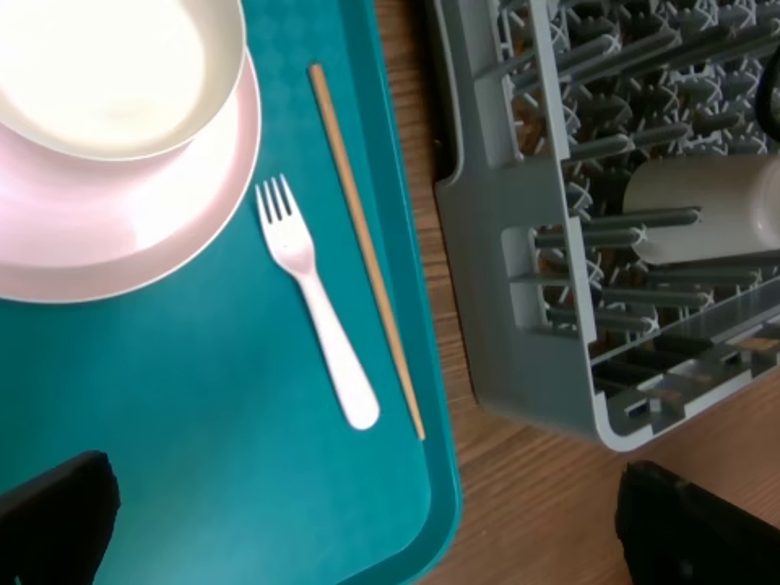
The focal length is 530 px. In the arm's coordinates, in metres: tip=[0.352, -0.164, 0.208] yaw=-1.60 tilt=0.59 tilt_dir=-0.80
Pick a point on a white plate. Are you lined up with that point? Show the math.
White plate: at (39, 226)
Where the gripper would land: (200, 339)
Offset right in the image ≈ -0.074 m
Offset up in the image ≈ 0.058 m
Image right, in the arm's axes = (cos(yaw), sin(yaw)) = (cos(-1.60), sin(-1.60)) = (-0.029, -1.000)
Image up, in the arm's axes = (-sin(yaw), cos(yaw)) = (1.000, -0.029)
Move = offset right × image right + offset up × image up = -0.074 × (-0.029, -1.000) + 0.058 × (1.000, -0.029) = (0.060, 0.072) m
New position = tip + move = (0.352, -0.164) + (0.060, 0.072) = (0.412, -0.092) m
Length of the move = √(0.060² + 0.072²) = 0.094 m
Lined up (within 0.02 m)? 0.094 ≥ 0.02, so no
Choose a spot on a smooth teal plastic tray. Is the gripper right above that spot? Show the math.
Smooth teal plastic tray: at (166, 376)
Where the gripper would land: (200, 339)
Offset right in the image ≈ -0.017 m
Offset up in the image ≈ -0.019 m
Image right, in the arm's axes = (cos(yaw), sin(yaw)) = (cos(-1.60), sin(-1.60)) = (-0.029, -1.000)
Image up, in the arm's axes = (-sin(yaw), cos(yaw)) = (1.000, -0.029)
Move = offset right × image right + offset up × image up = -0.017 × (-0.029, -1.000) + (-0.019) × (1.000, -0.029) = (-0.019, 0.018) m
New position = tip + move = (0.352, -0.164) + (-0.019, 0.018) = (0.333, -0.146) m
Length of the move = √((-0.019)² + 0.018²) = 0.026 m
Lined up (within 0.02 m)? 0.026 ≥ 0.02, so no
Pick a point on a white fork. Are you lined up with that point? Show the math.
White fork: at (290, 242)
Where the gripper would land: (200, 339)
Offset right in the image ≈ 0.048 m
Offset up in the image ≈ 0.053 m
Image right, in the arm's axes = (cos(yaw), sin(yaw)) = (cos(-1.60), sin(-1.60)) = (-0.029, -1.000)
Image up, in the arm's axes = (-sin(yaw), cos(yaw)) = (1.000, -0.029)
Move = offset right × image right + offset up × image up = 0.048 × (-0.029, -1.000) + 0.053 × (1.000, -0.029) = (0.052, -0.050) m
New position = tip + move = (0.352, -0.164) + (0.052, -0.050) = (0.404, -0.214) m
Length of the move = √(0.052² + (-0.050)²) = 0.072 m
Lined up (within 0.02 m)? 0.072 ≥ 0.02, so no
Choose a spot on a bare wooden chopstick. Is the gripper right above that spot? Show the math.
Bare wooden chopstick: at (319, 78)
Where the gripper would land: (200, 339)
Offset right in the image ≈ 0.065 m
Offset up in the image ≈ 0.148 m
Image right, in the arm's axes = (cos(yaw), sin(yaw)) = (cos(-1.60), sin(-1.60)) = (-0.029, -1.000)
Image up, in the arm's axes = (-sin(yaw), cos(yaw)) = (1.000, -0.029)
Move = offset right × image right + offset up × image up = 0.065 × (-0.029, -1.000) + 0.148 × (1.000, -0.029) = (0.146, -0.069) m
New position = tip + move = (0.352, -0.164) + (0.146, -0.069) = (0.498, -0.233) m
Length of the move = √(0.146² + (-0.069)²) = 0.161 m
Lined up (within 0.02 m)? 0.161 ≥ 0.02, so no
